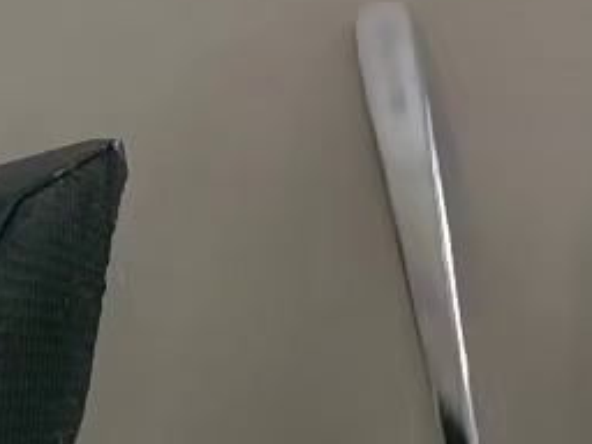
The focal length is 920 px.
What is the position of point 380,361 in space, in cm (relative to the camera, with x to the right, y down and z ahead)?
(1.2, 2.0, 13.5)

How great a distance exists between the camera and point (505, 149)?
15.6cm

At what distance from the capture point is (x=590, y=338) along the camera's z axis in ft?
0.419

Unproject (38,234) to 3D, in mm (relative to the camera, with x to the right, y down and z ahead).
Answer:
(-21, 1, 80)

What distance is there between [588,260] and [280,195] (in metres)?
0.053

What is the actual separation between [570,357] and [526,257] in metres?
0.018

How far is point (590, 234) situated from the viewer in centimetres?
13.9

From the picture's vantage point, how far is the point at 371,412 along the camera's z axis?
130 mm

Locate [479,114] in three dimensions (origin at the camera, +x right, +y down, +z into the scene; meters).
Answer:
(0.033, -0.019, 0.163)

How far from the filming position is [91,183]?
9.5 centimetres

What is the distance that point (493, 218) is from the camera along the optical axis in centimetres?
14.7

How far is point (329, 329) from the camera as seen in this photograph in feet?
0.461

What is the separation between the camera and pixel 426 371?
0.133 metres

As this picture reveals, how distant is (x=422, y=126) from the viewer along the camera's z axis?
0.164 m
